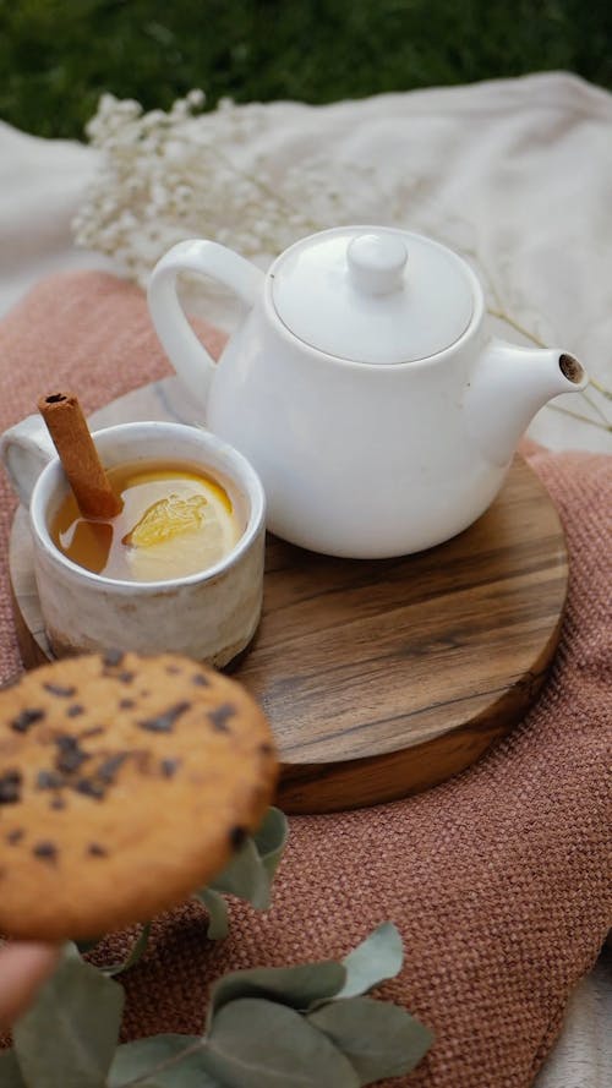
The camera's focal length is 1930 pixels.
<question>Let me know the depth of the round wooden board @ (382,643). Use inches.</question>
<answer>around 34 in</answer>
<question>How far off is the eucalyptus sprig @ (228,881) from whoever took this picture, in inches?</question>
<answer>around 27 in</answer>
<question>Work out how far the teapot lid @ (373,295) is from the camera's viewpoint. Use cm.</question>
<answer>around 83 cm</answer>
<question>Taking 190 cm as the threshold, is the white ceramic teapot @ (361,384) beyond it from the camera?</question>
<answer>no</answer>
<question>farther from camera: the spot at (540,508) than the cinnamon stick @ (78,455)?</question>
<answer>yes</answer>
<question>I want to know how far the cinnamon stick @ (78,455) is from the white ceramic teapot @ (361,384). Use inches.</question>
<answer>around 5 in</answer>
